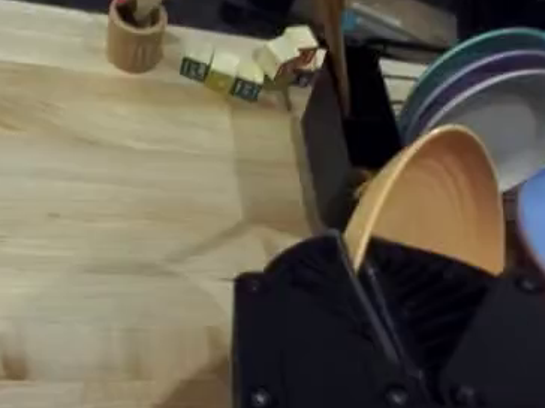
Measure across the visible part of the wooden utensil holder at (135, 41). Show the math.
Actual span ≈ 5.5 cm
Opposite edges: (109, 30), (162, 37)
Span in the image = √((162 - 109)² + (37 - 30)²) = 53 px
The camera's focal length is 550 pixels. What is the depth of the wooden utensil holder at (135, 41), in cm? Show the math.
Depth = focal length × actual span / span in the image = 550 × 5.5 / 53 = 57.1 cm
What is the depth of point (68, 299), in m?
0.465
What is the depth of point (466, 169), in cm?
23.3
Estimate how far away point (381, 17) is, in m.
1.996
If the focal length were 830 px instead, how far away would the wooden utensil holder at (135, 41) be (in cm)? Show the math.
Depth = focal length × actual span / span in the image = 830 × 5.5 / 53 = 86.1 cm
